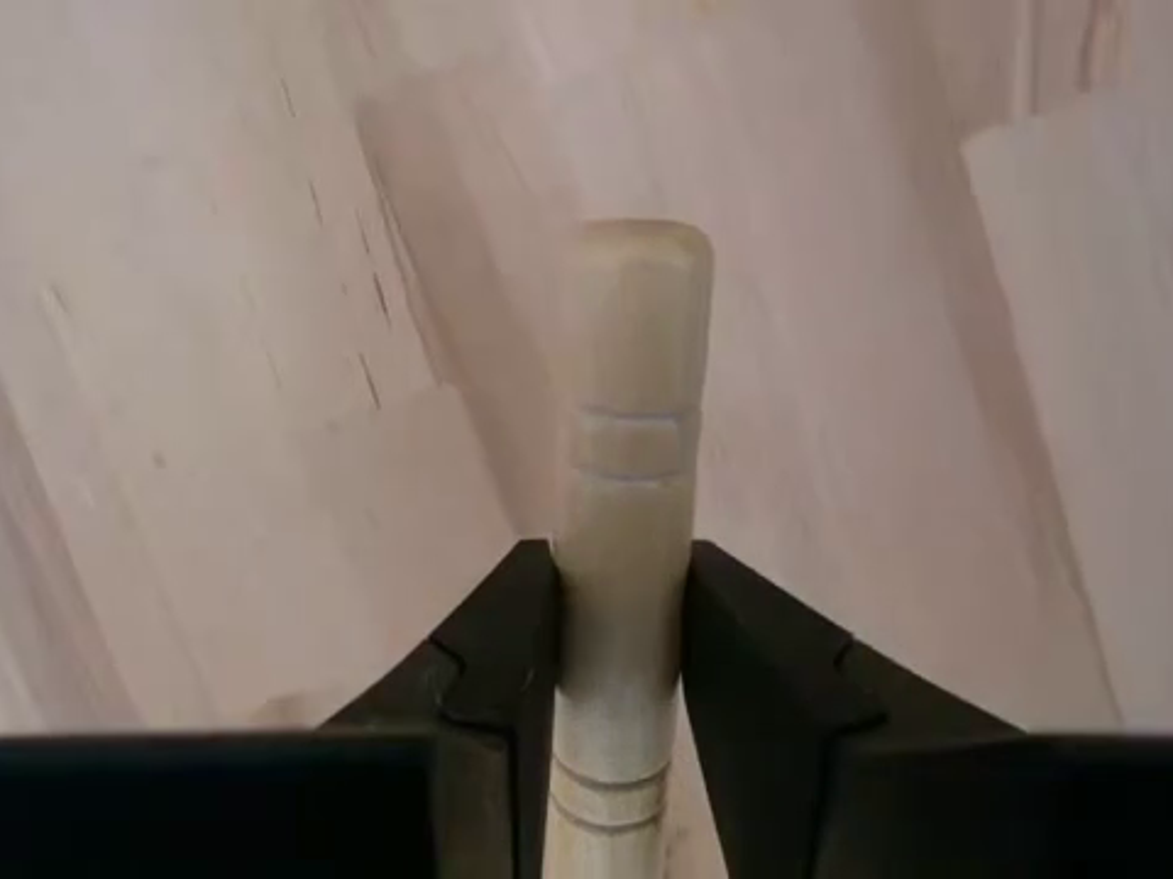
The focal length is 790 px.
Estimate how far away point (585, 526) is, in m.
0.092
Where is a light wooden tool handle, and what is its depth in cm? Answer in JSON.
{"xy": [641, 257], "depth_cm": 8.1}
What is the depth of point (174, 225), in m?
0.198
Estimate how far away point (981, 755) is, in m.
0.041
